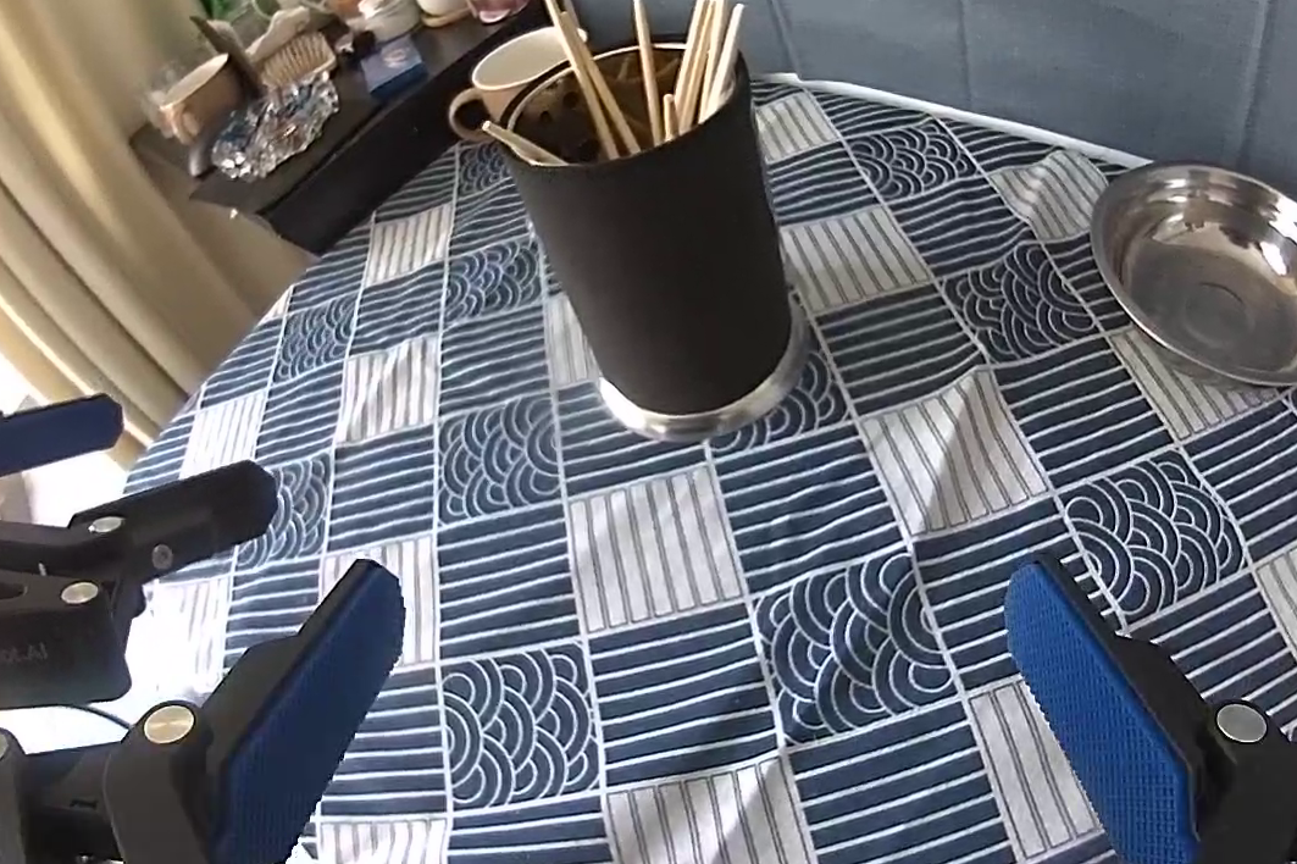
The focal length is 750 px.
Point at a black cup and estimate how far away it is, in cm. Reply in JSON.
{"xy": [659, 245], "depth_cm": 29.5}
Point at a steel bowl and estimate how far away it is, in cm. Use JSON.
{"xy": [1215, 262], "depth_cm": 36.1}
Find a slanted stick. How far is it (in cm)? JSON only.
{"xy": [652, 103], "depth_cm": 33.1}
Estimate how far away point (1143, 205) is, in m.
0.371
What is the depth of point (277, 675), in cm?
7.8
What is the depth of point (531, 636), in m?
0.322
